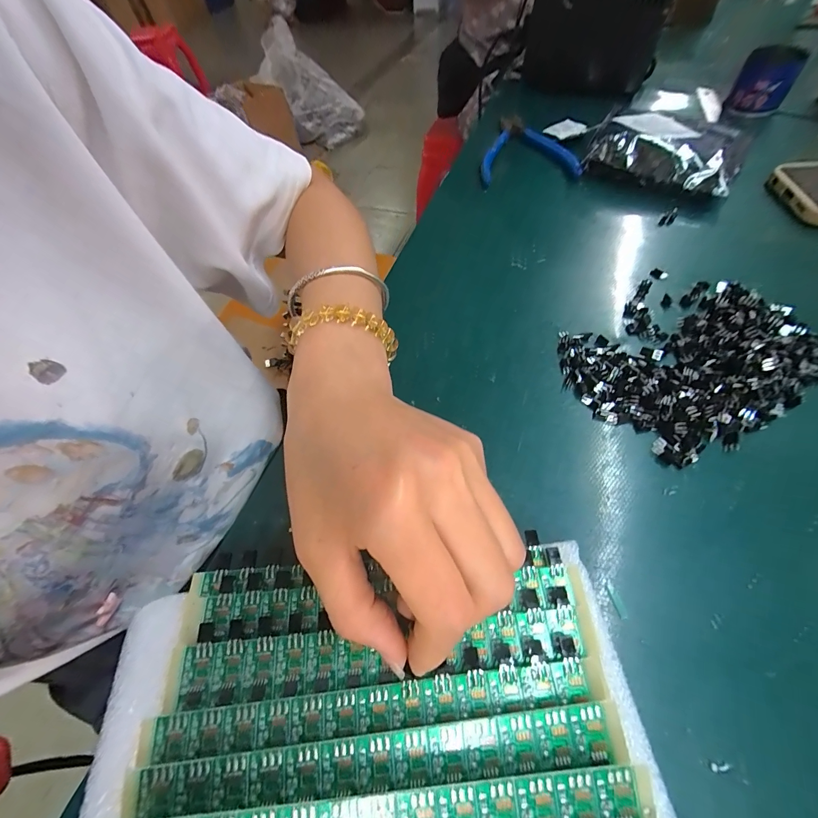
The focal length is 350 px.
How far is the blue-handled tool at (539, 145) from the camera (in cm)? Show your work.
Edges: (479, 172), (581, 162)
Actual span across the line of sight ≈ 11.1 cm
Span in pixels = √((581 - 479)² + (172 - 162)²) = 102 px
Depth = focal length × actual span / span in pixels = 350 × 11.1 / 102 = 38.1 cm
